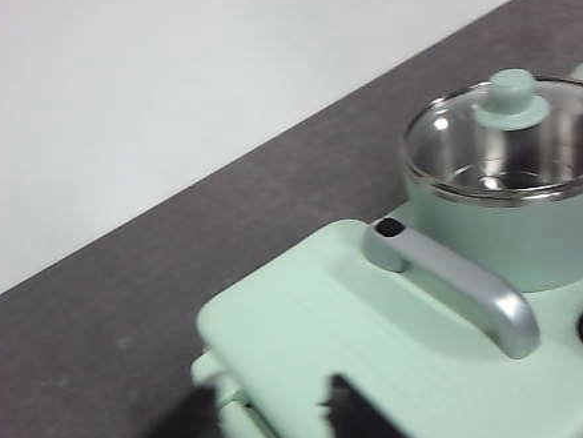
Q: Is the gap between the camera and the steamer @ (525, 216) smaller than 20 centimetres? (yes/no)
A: no
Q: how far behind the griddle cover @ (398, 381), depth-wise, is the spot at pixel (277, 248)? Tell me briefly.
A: By about 27.5 centimetres.
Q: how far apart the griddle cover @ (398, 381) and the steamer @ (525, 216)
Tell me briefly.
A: About 13.5 centimetres.
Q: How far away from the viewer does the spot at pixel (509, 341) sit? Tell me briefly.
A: 35.4 centimetres.
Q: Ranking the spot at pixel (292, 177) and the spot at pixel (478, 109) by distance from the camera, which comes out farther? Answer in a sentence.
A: The spot at pixel (292, 177) lies farther out.
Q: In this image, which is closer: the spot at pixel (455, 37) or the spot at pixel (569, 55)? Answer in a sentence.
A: The spot at pixel (569, 55) is nearer.
